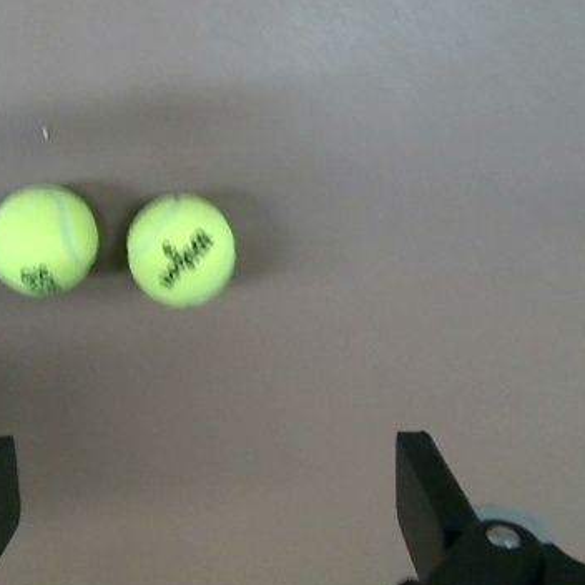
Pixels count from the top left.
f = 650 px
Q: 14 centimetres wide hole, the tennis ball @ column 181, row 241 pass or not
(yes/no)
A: Yes
